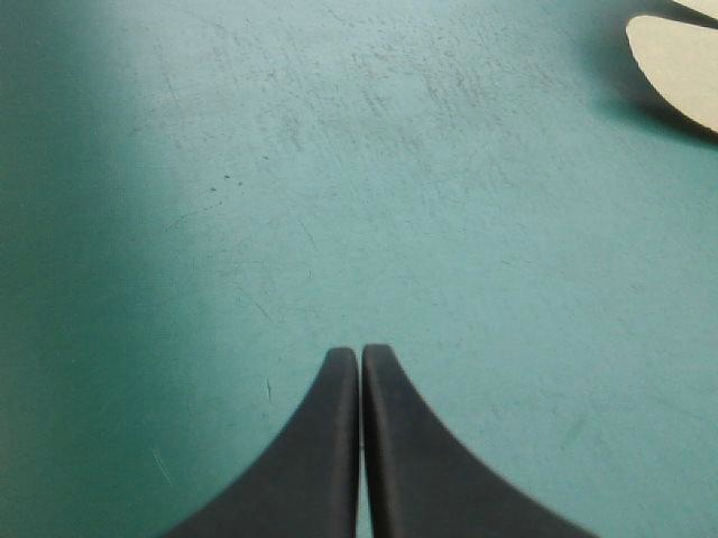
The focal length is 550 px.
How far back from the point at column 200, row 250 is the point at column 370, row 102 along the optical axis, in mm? 94
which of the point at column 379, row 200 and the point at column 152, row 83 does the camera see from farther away point at column 152, row 83
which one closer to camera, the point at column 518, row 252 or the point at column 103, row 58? point at column 518, row 252
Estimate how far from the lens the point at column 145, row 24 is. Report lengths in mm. 462
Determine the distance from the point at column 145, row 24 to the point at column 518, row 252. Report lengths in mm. 354
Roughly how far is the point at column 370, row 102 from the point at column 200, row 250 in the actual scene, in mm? 176
